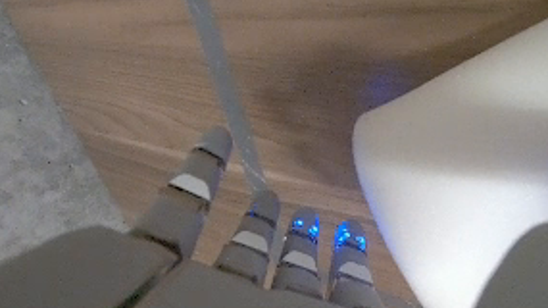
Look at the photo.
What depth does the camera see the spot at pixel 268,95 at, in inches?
10.2
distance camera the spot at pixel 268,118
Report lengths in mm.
270
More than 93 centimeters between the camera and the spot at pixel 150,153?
No.
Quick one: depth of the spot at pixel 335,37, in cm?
20.9
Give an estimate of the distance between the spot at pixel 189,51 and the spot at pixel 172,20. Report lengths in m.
0.018
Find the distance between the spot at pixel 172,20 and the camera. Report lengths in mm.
276
